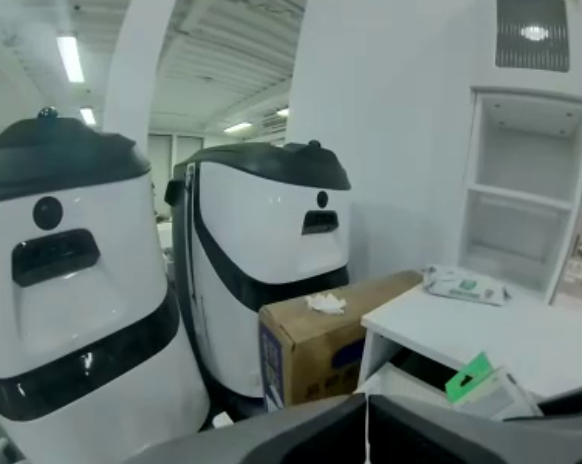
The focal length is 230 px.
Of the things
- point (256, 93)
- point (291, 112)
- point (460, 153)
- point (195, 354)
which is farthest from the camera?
point (256, 93)

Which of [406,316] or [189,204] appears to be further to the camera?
[189,204]

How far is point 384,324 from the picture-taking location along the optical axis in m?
0.319

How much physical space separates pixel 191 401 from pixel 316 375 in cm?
46.8

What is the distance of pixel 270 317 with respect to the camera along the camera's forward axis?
50.3cm

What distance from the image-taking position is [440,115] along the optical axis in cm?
76.5

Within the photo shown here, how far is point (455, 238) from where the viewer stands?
0.544 m

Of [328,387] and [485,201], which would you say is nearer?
[328,387]

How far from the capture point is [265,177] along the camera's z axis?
67.9 centimetres

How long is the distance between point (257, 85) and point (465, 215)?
450.9 cm

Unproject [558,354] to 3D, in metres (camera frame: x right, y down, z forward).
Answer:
(0.404, 0.179, 0.174)

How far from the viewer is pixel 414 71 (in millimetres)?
841

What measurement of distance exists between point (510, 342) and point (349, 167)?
1060 millimetres

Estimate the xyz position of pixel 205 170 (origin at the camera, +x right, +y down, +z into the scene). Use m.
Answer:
(-0.275, -0.195, 0.777)

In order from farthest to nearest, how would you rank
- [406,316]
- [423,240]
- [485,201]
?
[423,240], [485,201], [406,316]

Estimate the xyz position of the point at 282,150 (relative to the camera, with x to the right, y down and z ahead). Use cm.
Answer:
(-3.1, -24.2, 72.1)

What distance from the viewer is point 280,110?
4.476 m

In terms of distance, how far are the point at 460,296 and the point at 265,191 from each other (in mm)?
565

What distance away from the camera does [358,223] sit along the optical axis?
3.701ft

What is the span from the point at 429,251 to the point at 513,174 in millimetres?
434

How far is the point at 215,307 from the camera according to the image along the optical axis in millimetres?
777

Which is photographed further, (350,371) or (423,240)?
(423,240)

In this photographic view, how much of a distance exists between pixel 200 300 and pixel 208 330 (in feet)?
0.369
